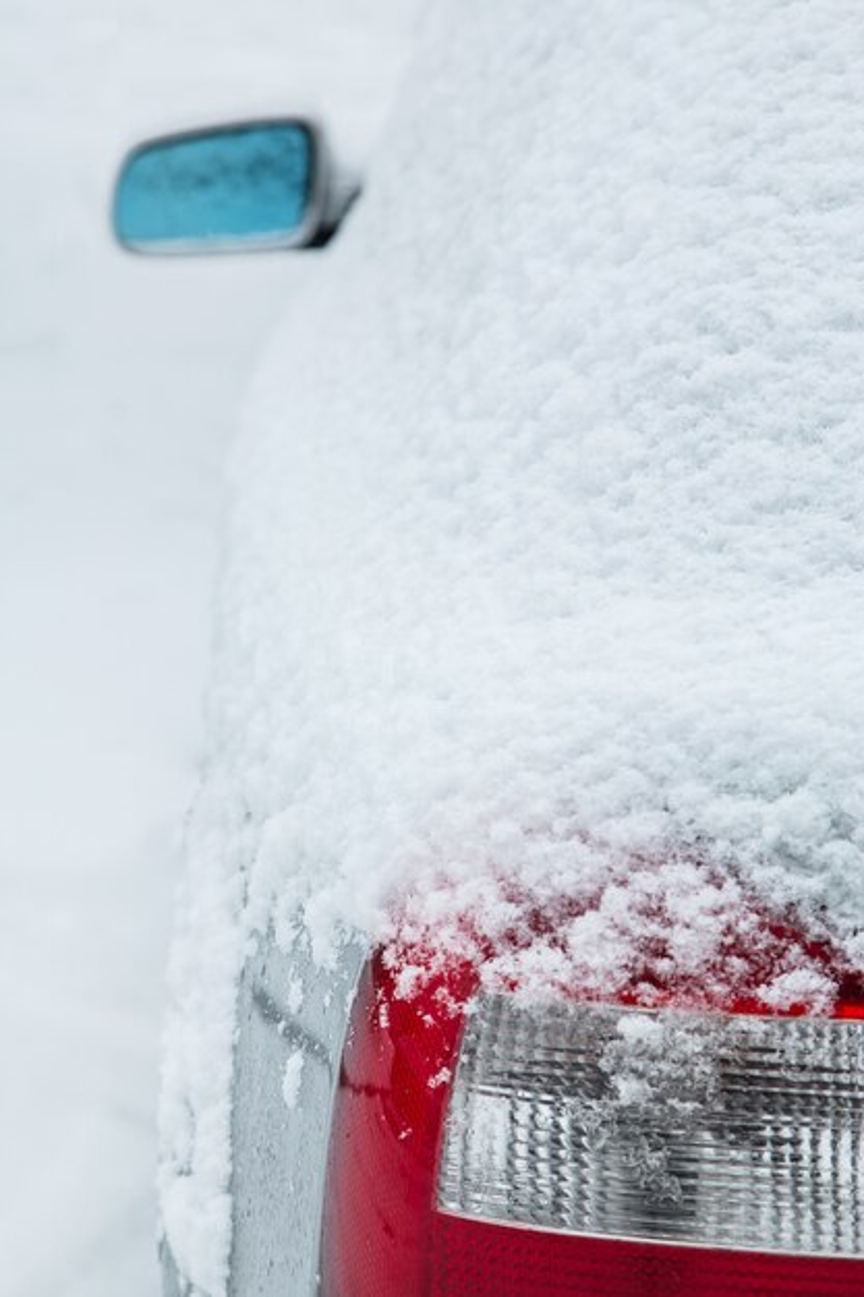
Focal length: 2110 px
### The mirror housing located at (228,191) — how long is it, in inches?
Approximately 8.7 in.

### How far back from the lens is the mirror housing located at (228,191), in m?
About 1.973 m from the camera.

